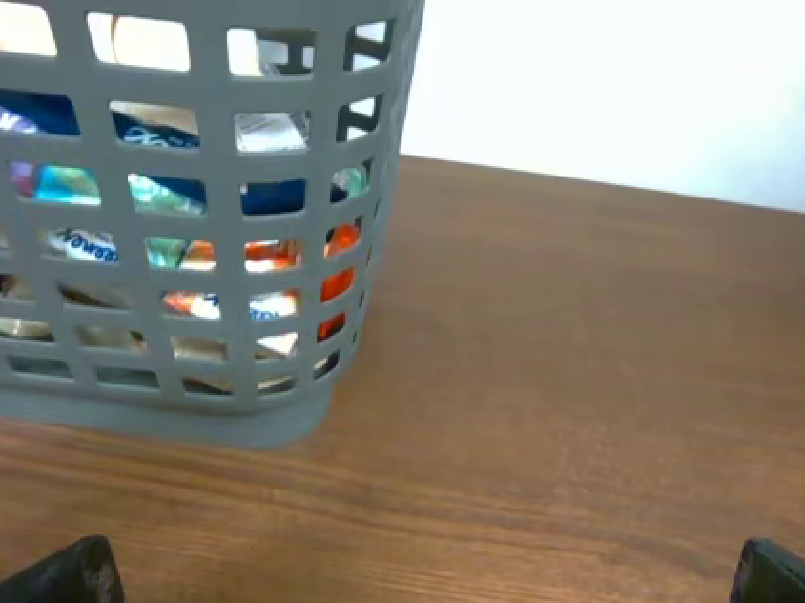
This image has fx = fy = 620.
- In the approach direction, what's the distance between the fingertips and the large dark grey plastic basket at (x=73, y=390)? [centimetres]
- Close to 16.6cm.
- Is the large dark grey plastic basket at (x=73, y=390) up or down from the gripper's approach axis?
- In the gripper frame, pointing straight at the large dark grey plastic basket at (x=73, y=390) requires the gripper to move down.
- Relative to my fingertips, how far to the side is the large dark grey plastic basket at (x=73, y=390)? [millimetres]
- Roughly 158mm left for the large dark grey plastic basket at (x=73, y=390).
